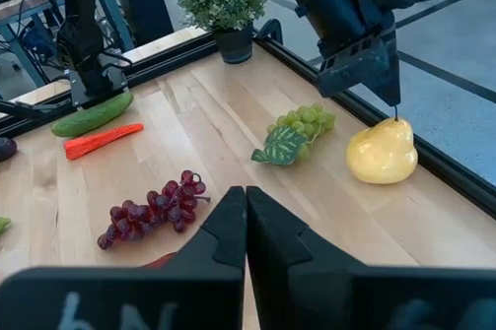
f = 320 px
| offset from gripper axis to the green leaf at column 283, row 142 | 9 centimeters right, 8 centimeters down |
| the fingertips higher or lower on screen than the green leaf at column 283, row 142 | lower |
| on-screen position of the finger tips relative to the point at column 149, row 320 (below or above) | above |
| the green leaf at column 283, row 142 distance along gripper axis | 31 centimeters |
